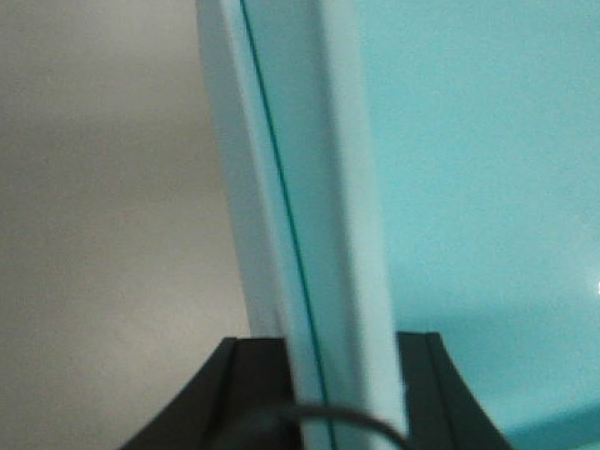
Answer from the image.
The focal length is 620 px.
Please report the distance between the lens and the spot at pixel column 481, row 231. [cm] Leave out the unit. 17.5
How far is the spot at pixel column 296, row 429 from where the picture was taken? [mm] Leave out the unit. 87
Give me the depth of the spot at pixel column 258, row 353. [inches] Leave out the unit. 3.9
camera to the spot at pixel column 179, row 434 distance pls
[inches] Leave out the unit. 3.1
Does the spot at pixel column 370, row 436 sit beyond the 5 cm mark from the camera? yes
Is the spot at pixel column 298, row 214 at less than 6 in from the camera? yes
